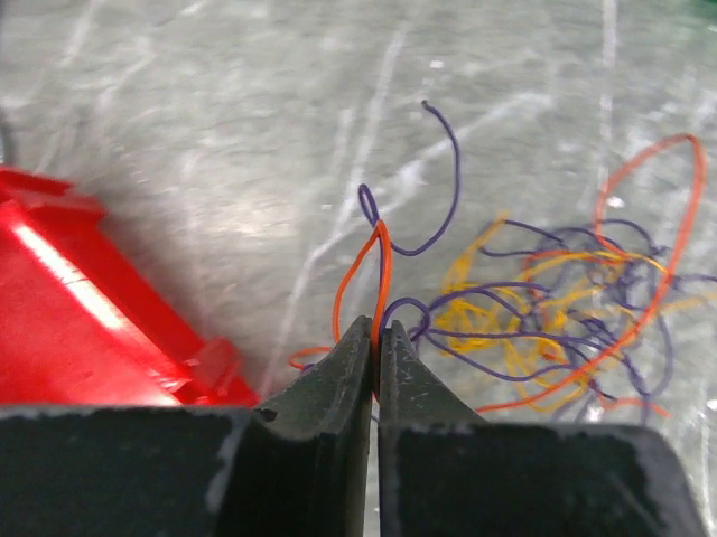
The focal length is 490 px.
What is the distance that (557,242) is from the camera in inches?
10.40

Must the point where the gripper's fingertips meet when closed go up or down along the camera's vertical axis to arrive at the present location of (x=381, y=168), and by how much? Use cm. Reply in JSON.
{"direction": "up", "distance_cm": 7.1}

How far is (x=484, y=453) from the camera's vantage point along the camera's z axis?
1.25 inches

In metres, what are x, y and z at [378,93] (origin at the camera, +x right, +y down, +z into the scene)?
(0.011, -0.091, 0.251)

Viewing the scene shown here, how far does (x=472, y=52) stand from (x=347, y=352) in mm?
208

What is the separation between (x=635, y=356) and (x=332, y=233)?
0.630 ft

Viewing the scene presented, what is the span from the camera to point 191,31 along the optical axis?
0.24 m

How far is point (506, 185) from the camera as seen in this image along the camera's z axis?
0.26 meters

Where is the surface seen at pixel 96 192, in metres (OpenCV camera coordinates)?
(-0.124, -0.036, 0.241)

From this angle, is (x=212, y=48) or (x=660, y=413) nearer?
(x=212, y=48)

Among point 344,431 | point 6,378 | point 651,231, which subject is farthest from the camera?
point 651,231

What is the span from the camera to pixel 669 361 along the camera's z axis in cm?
27.4

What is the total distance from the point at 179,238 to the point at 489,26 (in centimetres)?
19.6

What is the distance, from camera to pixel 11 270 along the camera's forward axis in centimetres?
23.6

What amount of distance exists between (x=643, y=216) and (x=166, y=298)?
0.27m

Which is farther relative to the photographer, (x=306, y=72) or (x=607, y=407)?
(x=607, y=407)

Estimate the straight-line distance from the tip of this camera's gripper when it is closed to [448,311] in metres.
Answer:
0.12

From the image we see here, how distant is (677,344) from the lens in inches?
10.79

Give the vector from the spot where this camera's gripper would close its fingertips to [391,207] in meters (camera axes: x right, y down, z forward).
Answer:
(0.011, -0.050, 0.106)

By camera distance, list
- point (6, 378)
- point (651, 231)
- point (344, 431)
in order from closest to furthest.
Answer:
point (344, 431)
point (6, 378)
point (651, 231)

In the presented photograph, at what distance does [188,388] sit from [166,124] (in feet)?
0.45

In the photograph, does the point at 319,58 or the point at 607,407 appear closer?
the point at 319,58

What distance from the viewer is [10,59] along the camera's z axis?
0.772 feet

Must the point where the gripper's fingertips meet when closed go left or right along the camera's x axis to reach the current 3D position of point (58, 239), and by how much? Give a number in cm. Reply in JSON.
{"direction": "left", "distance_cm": 10.7}

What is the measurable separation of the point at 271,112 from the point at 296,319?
0.345 ft

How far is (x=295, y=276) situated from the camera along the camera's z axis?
0.25 meters

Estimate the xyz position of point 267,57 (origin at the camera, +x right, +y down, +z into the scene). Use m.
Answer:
(-0.045, -0.105, 0.245)
